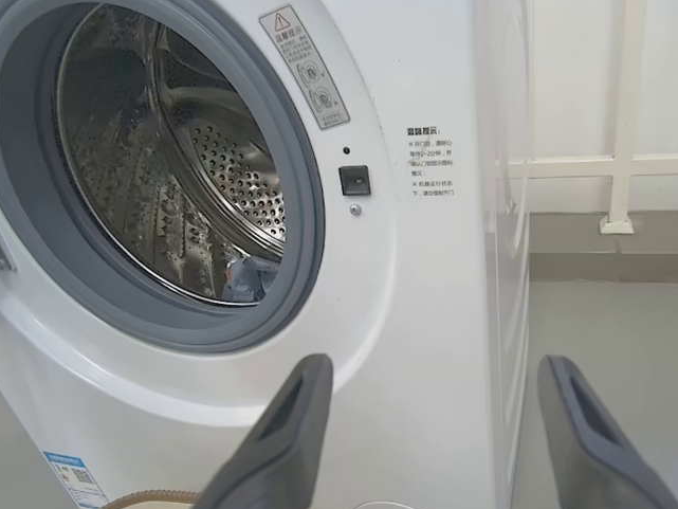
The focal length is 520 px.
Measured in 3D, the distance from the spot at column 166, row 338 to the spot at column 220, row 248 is 0.182 m.
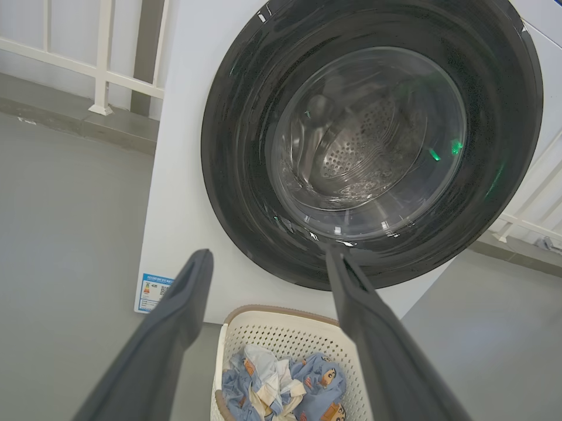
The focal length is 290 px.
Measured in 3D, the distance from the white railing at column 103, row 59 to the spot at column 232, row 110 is 0.985 m.
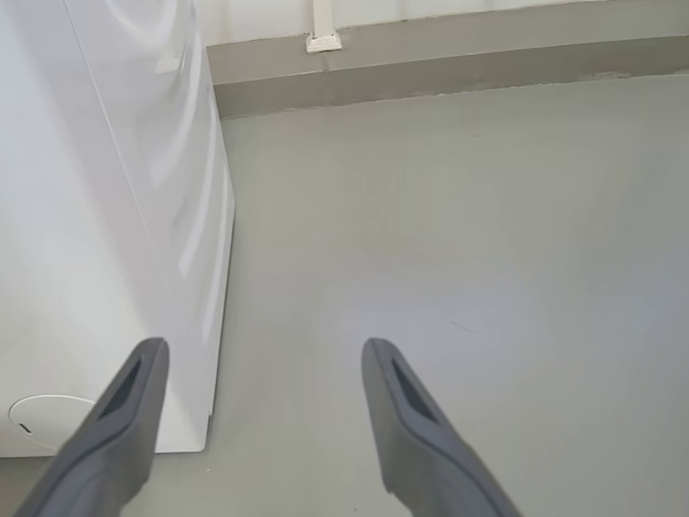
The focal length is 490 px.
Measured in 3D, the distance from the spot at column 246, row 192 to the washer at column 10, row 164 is 0.569 m.
